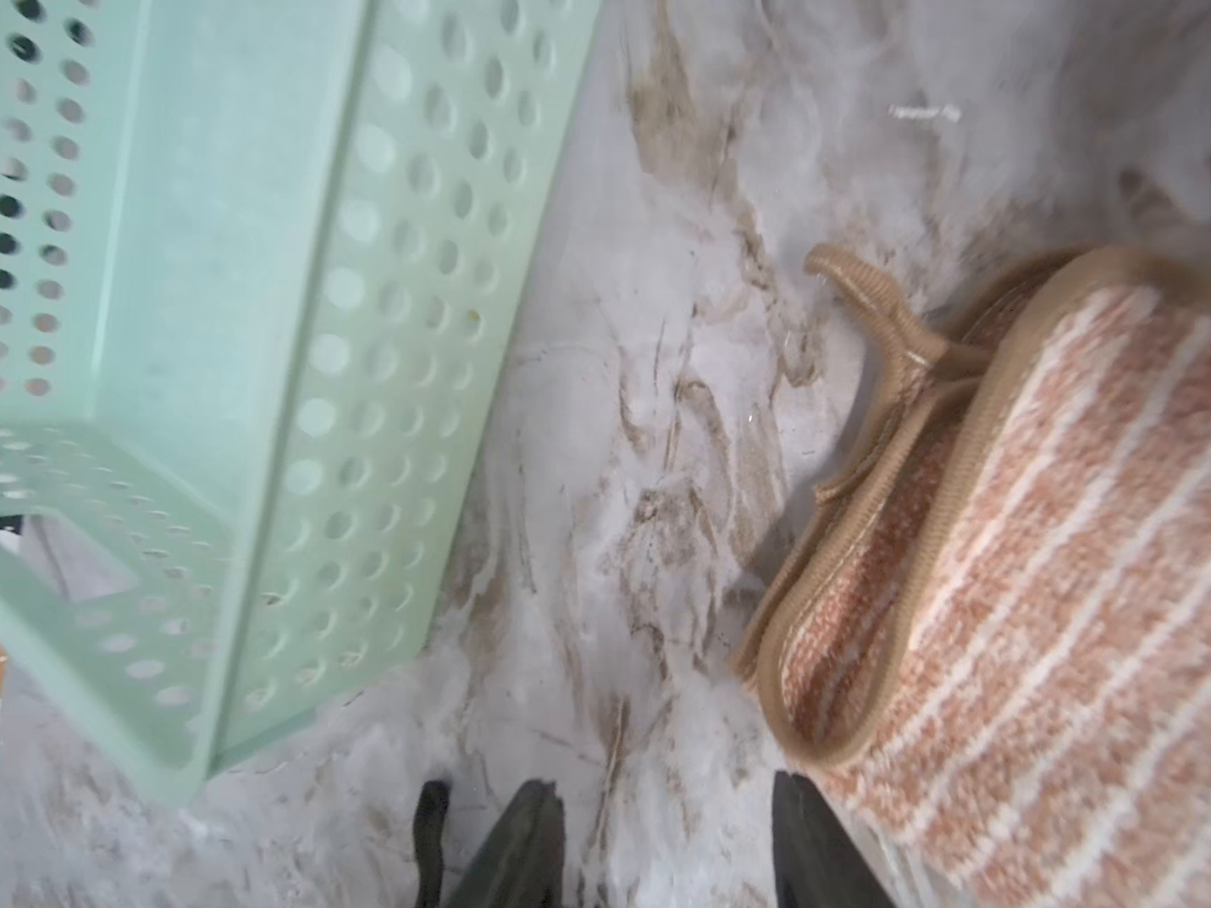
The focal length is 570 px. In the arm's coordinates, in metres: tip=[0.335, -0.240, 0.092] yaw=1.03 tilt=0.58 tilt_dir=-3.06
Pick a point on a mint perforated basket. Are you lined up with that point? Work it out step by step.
Mint perforated basket: pixel (208, 168)
Going straight down, the gripper lands at: (754, 676)
Error right in the image ≈ -0.219 m
Error up in the image ≈ 0.165 m
Image right, in the arm's axes = (cos(yaw), sin(yaw)) = (cos(1.03), sin(1.03)) = (0.515, 0.857)
Image up, in the arm's axes = (-sin(yaw), cos(yaw)) = (-0.857, 0.515)
Move = error right × image right + error up × image up = -0.219 × (0.515, 0.857) + 0.165 × (-0.857, 0.515) = (-0.254, -0.103) m
Goal = tip + move = (0.335, -0.240) + (-0.254, -0.103) = (0.081, -0.343) m
Length of the move = √((-0.254)² + (-0.103)²) = 0.274 m
Lined up (within 0.02 m)? 0.274 ≥ 0.02, so no
